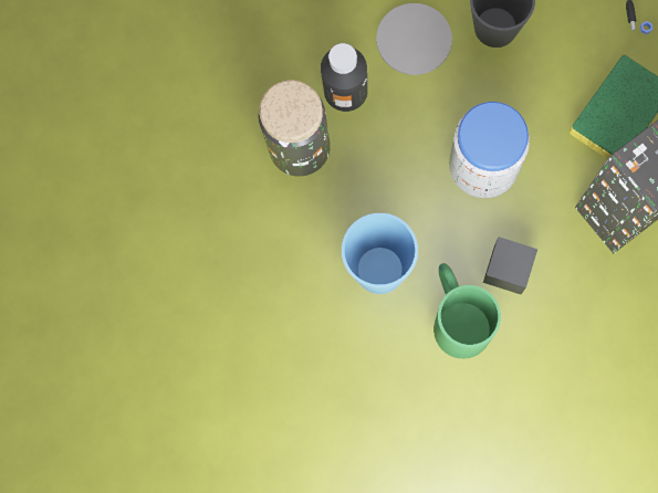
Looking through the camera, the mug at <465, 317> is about 1.24m away.
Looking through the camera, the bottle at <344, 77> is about 1.22m away.
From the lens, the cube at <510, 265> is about 1.21m away.
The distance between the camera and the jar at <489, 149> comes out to 1.17m.
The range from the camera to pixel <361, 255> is 1.25m.
